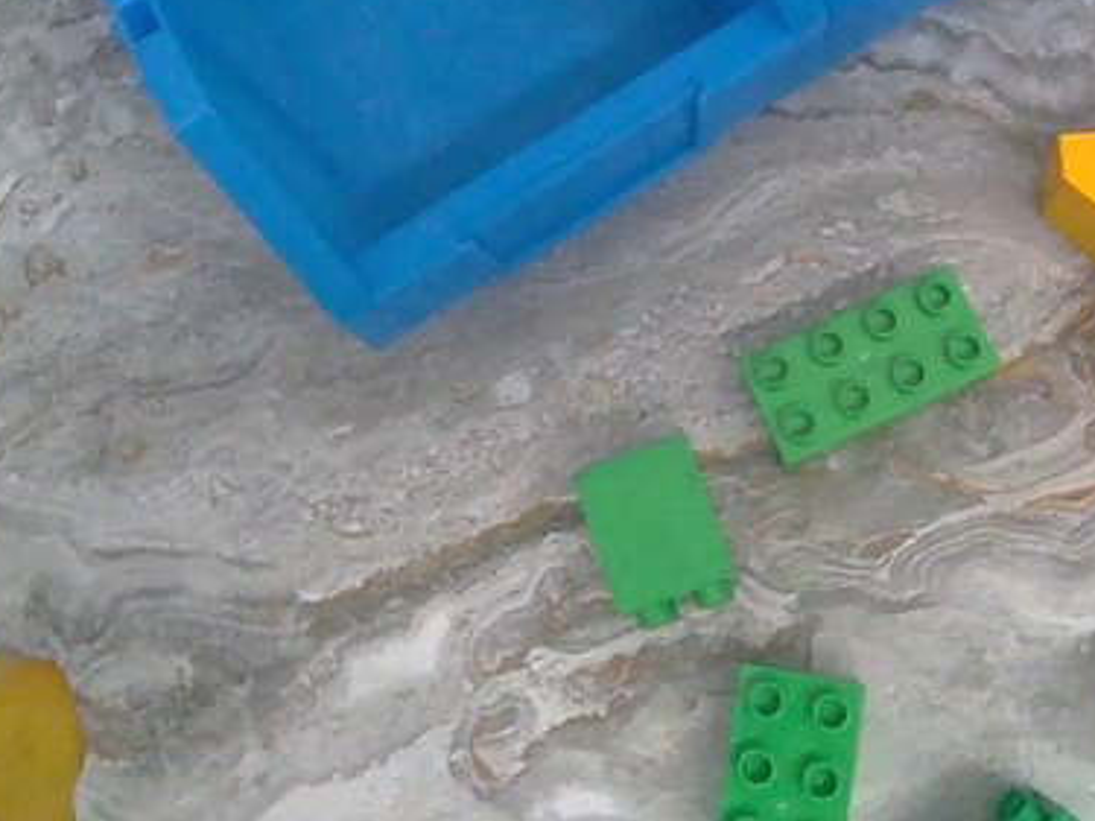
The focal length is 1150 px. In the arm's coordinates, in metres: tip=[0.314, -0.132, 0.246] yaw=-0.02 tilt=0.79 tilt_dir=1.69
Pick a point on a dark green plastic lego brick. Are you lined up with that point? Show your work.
Dark green plastic lego brick: at (900, 352)
Going straight down, the gripper lands at: (763, 699)
Gap right in the picture ≈ 0.040 m
Gap up in the picture ≈ 0.088 m
Picture right, in the arm's axes = (cos(yaw), sin(yaw)) = (cos(-0.02), sin(-0.02)) = (1.000, -0.020)
Picture up, in the arm's axes = (-sin(yaw), cos(yaw)) = (0.020, 1.000)
Move = gap right × picture right + gap up × picture up = 0.040 × (1.000, -0.020) + 0.088 × (0.020, 1.000) = (0.042, 0.087) m
New position = tip + move = (0.314, -0.132) + (0.042, 0.087) = (0.356, -0.045) m
Length of the move = √(0.042² + 0.087²) = 0.097 m
Lined up (within 0.02 m)? 0.097 ≥ 0.02, so no
